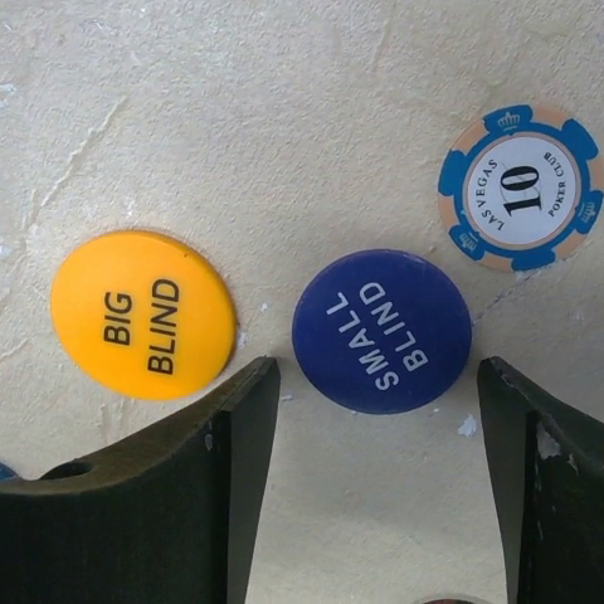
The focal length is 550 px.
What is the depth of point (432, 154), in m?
0.130
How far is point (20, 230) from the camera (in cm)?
13.9
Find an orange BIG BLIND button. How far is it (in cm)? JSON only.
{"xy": [141, 307], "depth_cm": 14.3}
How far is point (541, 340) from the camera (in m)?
0.148
